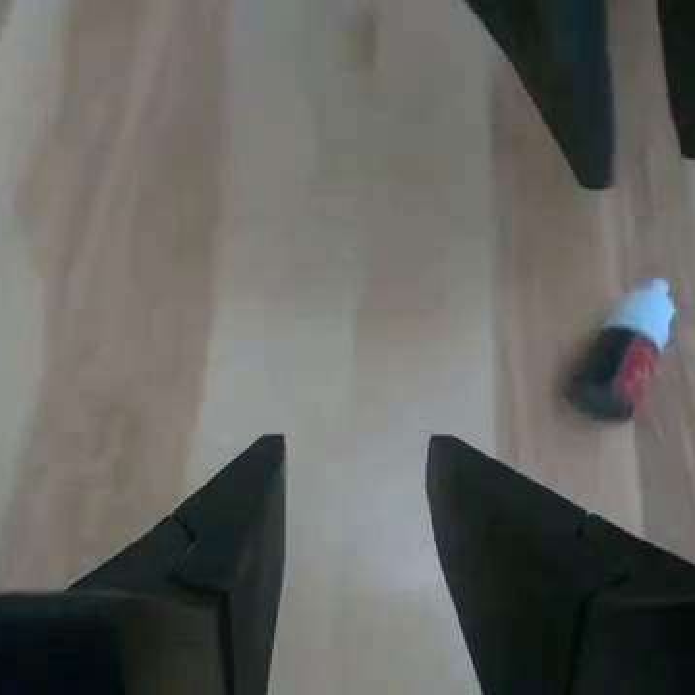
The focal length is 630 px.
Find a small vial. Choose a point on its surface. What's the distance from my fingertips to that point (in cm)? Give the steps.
Where the fingertips would meet: at (357, 457), depth: about 10.9 cm
Small vial: at (614, 375), depth: about 17.7 cm
Ahead = object depth - fingertip depth = 17.7 - 10.9 = 6.8 cm
Right of the fingertips: about 7.9 cm
Down from the fingertips: about -1.1 cm
Total distance = sqrt(ahead^2 + right^2 + down^2) = sqrt(6.8^2 + 7.9^2 + (-1.1)^2) = 10.5 cm
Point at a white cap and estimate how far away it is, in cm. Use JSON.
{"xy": [645, 311], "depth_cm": 18.5}
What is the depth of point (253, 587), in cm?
7.2
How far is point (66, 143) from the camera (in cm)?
20.9
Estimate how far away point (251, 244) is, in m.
0.201
